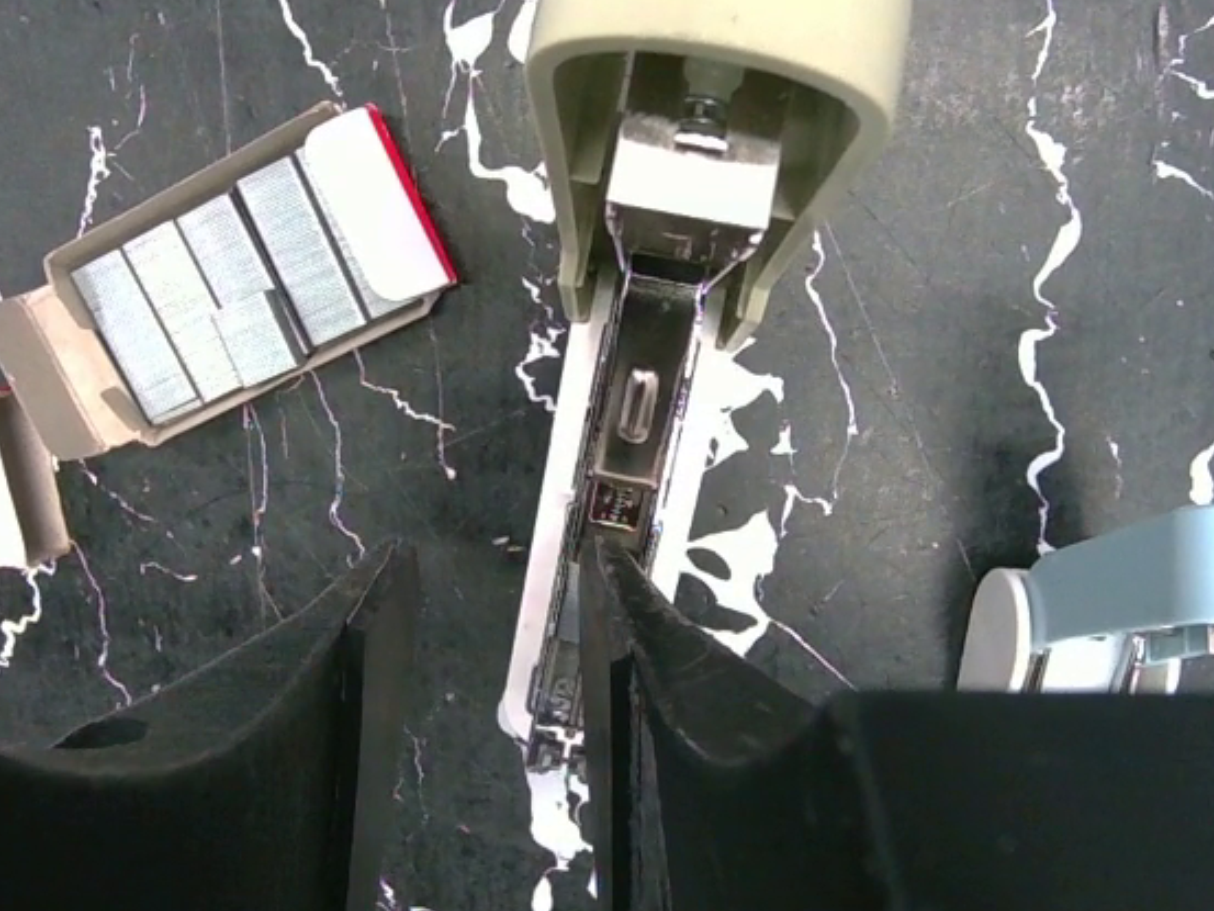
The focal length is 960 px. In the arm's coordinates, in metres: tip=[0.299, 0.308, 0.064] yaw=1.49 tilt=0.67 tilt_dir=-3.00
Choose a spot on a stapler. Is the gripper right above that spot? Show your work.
Stapler: at (716, 45)
Spot straight below the gripper: (534, 493)
Offset right in the image ≈ 0.031 m
Offset up in the image ≈ 0.063 m
Image right, in the arm's axes = (cos(yaw), sin(yaw)) = (cos(1.49), sin(1.49)) = (0.081, 0.997)
Image up, in the arm's axes = (-sin(yaw), cos(yaw)) = (-0.997, 0.081)
Move = offset right × image right + offset up × image up = 0.031 × (0.081, 0.997) + 0.063 × (-0.997, 0.081) = (-0.060, 0.036) m
Target = tip + move = (0.299, 0.308) + (-0.060, 0.036) = (0.239, 0.344) m
Distance to move = √((-0.060)² + 0.036²) = 0.070 m
Lined up (within 0.02 m)? 0.070 ≥ 0.02, so no
